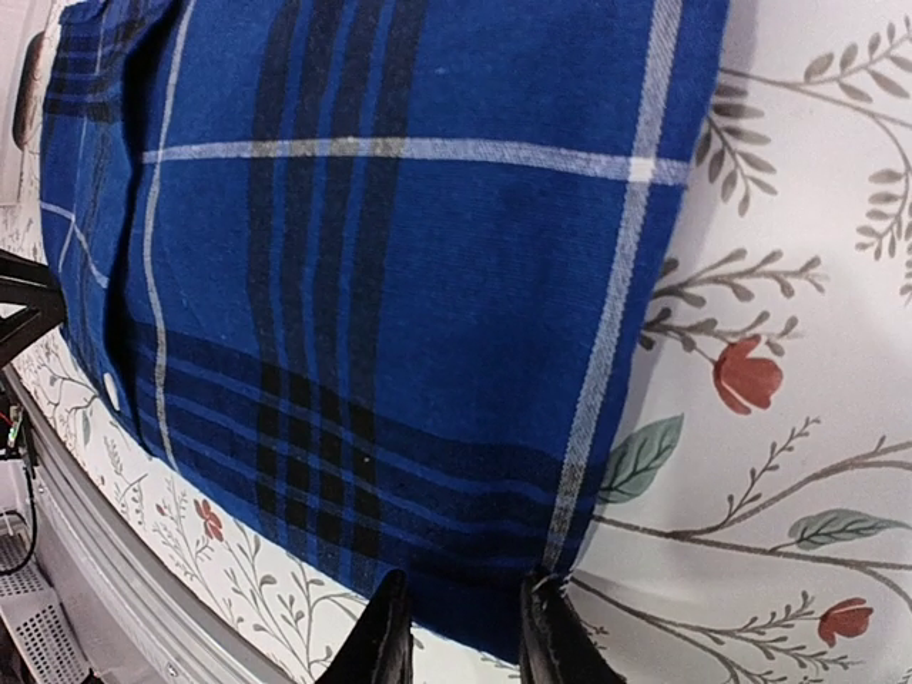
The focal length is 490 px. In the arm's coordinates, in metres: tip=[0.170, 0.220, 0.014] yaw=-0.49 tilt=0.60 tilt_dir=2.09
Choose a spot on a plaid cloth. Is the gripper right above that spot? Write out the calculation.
Plaid cloth: pixel (356, 234)
Where the gripper would land: (467, 585)
Offset right in the image ≈ -0.013 m
Offset up in the image ≈ 0.071 m
Image right, in the arm's axes = (cos(yaw), sin(yaw)) = (cos(-0.49), sin(-0.49)) = (0.882, -0.471)
Image up, in the arm's axes = (-sin(yaw), cos(yaw)) = (0.471, 0.882)
Move = offset right × image right + offset up × image up = -0.013 × (0.882, -0.471) + 0.071 × (0.471, 0.882) = (0.022, 0.069) m
Goal = tip + move = (0.170, 0.220) + (0.022, 0.069) = (0.192, 0.289) m
Distance to move = √(0.022² + 0.069²) = 0.072 m
Lined up (within 0.02 m)? 0.072 ≥ 0.02, so no
